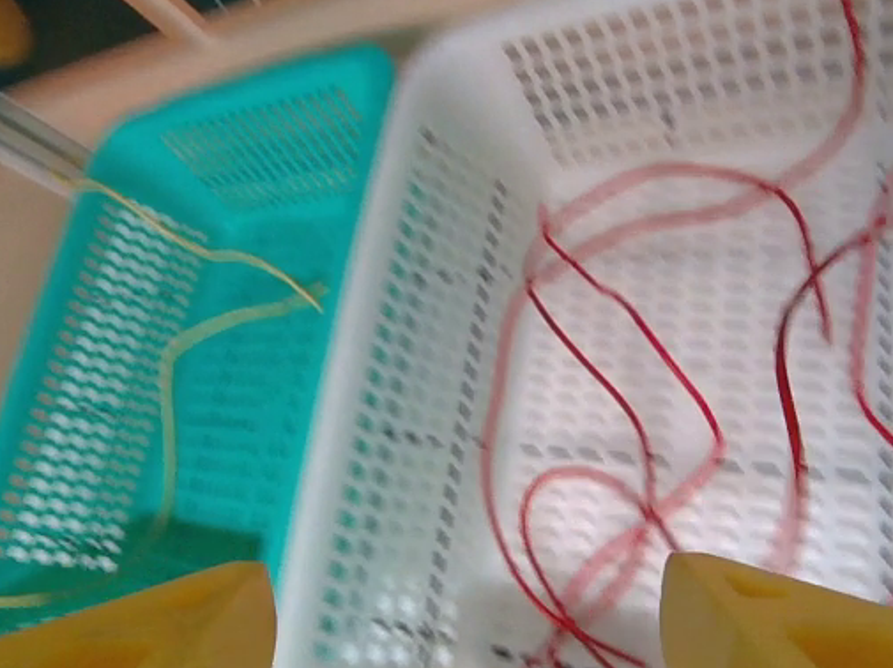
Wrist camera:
Which of the white basket located at (x=708, y=55) and the teal basket located at (x=253, y=163) is closer to the fingertips of the robot arm?
A. the white basket
B. the teal basket
Answer:
A
